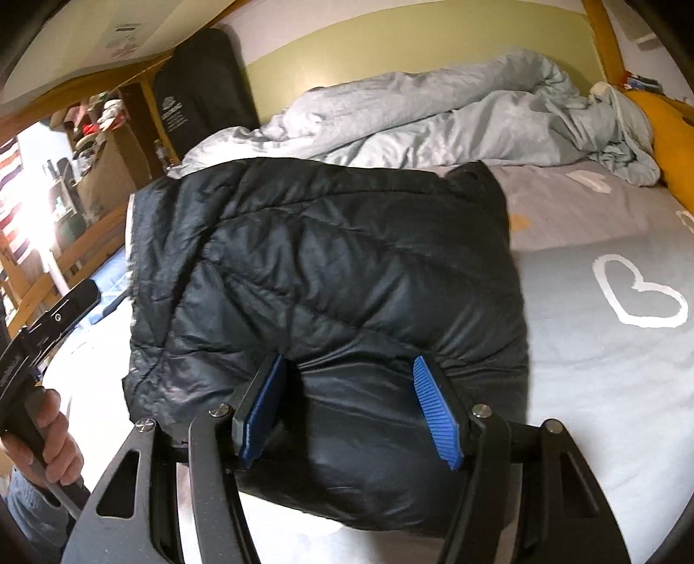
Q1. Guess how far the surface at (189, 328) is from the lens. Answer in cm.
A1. About 12.9 centimetres.

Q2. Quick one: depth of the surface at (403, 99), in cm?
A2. About 48.7 centimetres.

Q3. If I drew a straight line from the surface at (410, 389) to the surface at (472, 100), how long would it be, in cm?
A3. About 66.0 centimetres.

